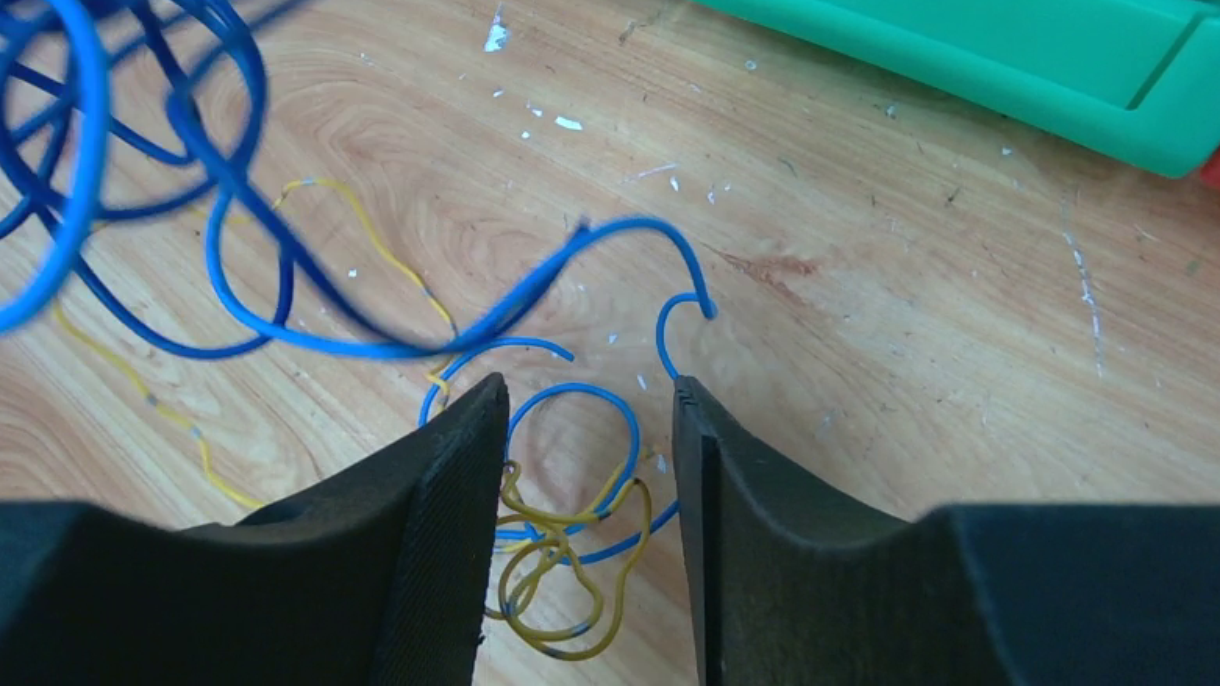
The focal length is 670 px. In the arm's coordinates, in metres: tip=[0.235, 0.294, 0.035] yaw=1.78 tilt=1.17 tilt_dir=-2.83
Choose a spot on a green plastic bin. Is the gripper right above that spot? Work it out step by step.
Green plastic bin: at (1128, 64)
Going straight down, the gripper lands at: (618, 410)
Offset right in the image ≈ 0.109 m
Offset up in the image ≈ 0.055 m
Image right, in the arm's axes = (cos(yaw), sin(yaw)) = (cos(1.78), sin(1.78)) = (-0.208, 0.978)
Image up, in the arm's axes = (-sin(yaw), cos(yaw)) = (-0.978, -0.208)
Move = offset right * image right + offset up * image up = 0.109 * (-0.208, 0.978) + 0.055 * (-0.978, -0.208) = (-0.076, 0.095) m
Goal = tip + move = (0.235, 0.294) + (-0.076, 0.095) = (0.159, 0.389) m
Distance to move = sqrt((-0.076)^2 + 0.095^2) = 0.122 m
Lined up (within 0.02 m)? 0.122 >= 0.02, so no
